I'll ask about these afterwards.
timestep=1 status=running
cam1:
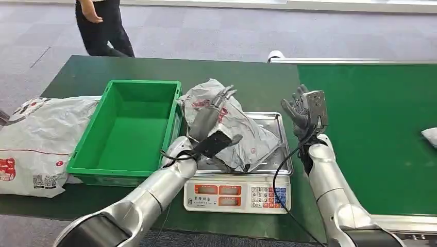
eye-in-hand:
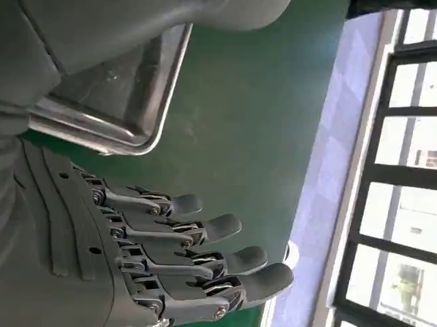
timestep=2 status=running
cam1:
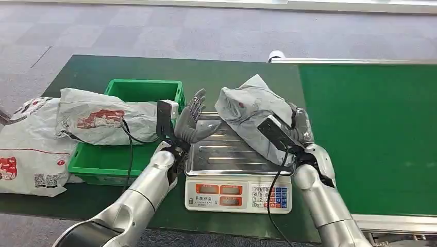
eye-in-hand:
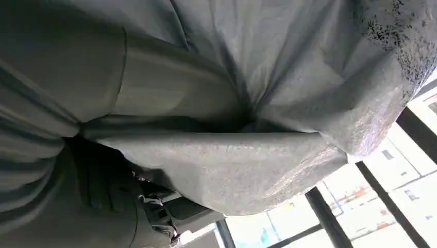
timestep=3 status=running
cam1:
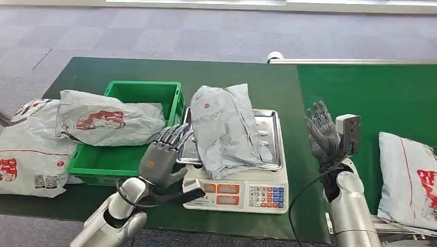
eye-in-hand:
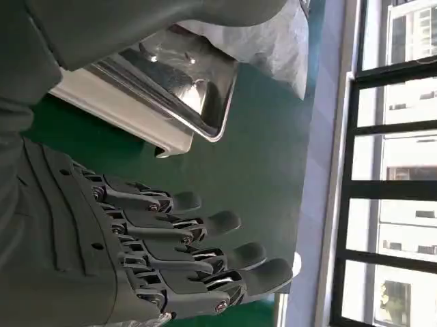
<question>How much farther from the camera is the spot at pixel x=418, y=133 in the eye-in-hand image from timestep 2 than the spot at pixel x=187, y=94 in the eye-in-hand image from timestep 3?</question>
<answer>1848 mm</answer>
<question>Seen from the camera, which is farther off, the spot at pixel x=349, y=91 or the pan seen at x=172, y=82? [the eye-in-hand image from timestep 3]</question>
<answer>the spot at pixel x=349, y=91</answer>
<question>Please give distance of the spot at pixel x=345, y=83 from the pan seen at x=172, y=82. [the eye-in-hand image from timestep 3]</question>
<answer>2776 mm</answer>
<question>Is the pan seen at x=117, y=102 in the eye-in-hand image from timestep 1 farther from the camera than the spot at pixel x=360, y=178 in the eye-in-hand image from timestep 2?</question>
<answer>no</answer>
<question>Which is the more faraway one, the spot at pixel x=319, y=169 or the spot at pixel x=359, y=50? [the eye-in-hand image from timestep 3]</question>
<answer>the spot at pixel x=359, y=50</answer>
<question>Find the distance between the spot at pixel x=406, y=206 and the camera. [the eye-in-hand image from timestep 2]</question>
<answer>2121 mm</answer>
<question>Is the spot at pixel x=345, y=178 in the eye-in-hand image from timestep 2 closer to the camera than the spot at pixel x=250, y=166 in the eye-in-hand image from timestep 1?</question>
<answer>no</answer>
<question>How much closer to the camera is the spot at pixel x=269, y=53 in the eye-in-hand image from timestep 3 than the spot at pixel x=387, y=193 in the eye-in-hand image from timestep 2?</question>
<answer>1919 mm</answer>
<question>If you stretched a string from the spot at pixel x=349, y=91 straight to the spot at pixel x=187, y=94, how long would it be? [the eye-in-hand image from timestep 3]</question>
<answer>2891 mm</answer>
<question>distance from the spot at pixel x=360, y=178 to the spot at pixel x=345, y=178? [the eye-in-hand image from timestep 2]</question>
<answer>141 mm</answer>
